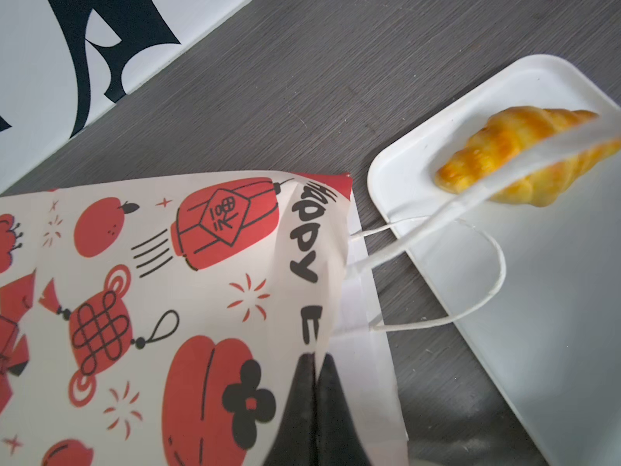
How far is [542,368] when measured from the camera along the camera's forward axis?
0.204 metres

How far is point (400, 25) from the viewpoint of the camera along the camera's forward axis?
285 mm

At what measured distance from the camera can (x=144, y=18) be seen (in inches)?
12.04

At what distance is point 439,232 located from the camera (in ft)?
0.768

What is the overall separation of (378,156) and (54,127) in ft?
1.350

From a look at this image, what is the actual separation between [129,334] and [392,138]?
0.853 ft

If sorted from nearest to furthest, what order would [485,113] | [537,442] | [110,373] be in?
[110,373] < [537,442] < [485,113]

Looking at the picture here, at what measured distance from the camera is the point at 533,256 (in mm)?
218

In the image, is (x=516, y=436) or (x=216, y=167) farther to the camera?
(x=216, y=167)

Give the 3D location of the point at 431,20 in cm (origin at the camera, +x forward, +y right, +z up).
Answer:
(28.0, 13.5, 22.2)

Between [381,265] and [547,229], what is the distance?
14.2cm

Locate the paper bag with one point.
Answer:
(132, 302)

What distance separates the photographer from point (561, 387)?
0.655 ft

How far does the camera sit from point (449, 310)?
8.62 inches

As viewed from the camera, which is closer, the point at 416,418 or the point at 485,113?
the point at 416,418

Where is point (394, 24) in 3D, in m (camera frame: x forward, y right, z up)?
(0.287, 0.096, 0.222)

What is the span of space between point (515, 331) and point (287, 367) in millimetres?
210

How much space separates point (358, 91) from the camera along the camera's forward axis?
0.277 m
